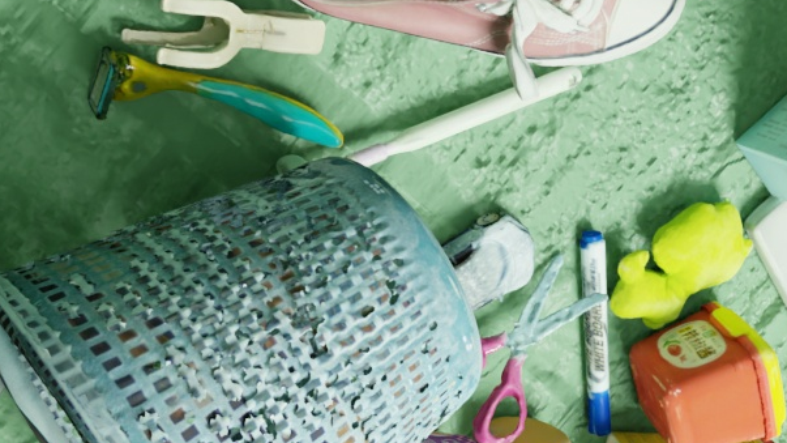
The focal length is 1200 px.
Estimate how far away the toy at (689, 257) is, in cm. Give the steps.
Edges: (612, 313), (741, 217)
True span ≈ 10.5 cm
Apparent span = √((741 - 612)² + (313 - 217)²) = 161 px
Depth = focal length · true span / apparent span = 1200 · 10.5 / 161 = 78.3 cm
